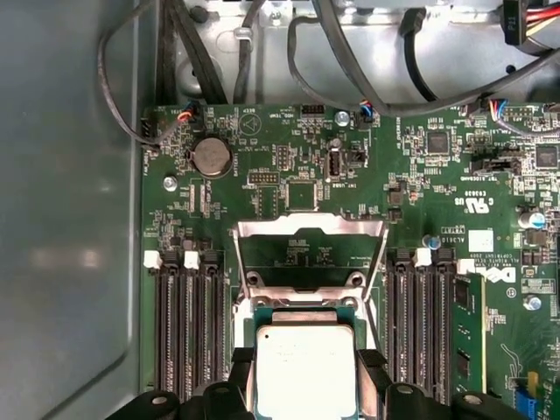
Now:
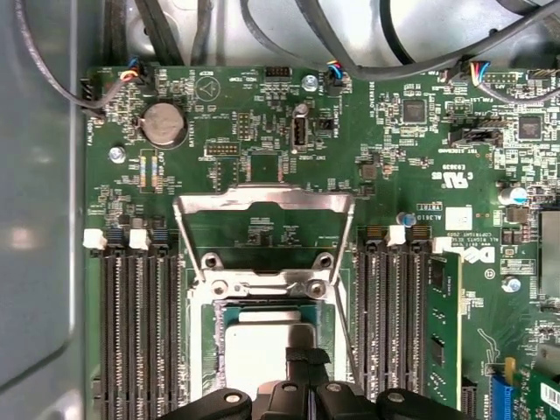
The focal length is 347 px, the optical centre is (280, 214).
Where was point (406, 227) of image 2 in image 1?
[432, 249]
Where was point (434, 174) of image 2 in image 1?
[457, 200]
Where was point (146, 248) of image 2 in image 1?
[197, 267]
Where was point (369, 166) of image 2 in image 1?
[397, 193]
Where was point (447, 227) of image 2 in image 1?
[470, 249]
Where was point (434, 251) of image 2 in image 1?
[458, 272]
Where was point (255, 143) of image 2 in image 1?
[292, 173]
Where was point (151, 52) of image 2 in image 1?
[198, 90]
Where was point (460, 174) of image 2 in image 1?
[481, 200]
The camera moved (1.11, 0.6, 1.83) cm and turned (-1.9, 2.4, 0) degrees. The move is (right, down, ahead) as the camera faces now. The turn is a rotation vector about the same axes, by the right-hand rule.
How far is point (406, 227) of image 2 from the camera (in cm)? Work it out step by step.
In image 1: (432, 249)
Lens distortion: small
Without the rotation = (432, 249) rotated by (1.9, -2.4, 0) degrees = (415, 237)
Disparity in y = 237 - 227 = 10 px
Pixels from centre = 237 - 214 = 23 px
Depth = (focal length * move down - pixels from centre * move ahead) / disparity = (347 * 0.6 - 23 * 1.83) / 10 = (208.2 - 42.09) / 10 = 166.11 / 10 = 16.6 cm
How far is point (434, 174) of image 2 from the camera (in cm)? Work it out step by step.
In image 1: (457, 200)
Lens distortion: small
Without the rotation = (457, 200) rotated by (1.9, -2.4, 0) degrees = (439, 189)
Disparity in y = 189 - 174 = 15 px
Pixels from centre = 189 - 214 = -25 px
Depth = (focal length * move down - pixels from centre * move ahead) / disparity = (347 * 0.6 - (-25) * 1.83) / 15 = (208.2 - (-45.75)) / 15 = 253.95 / 15 = 16.9 cm
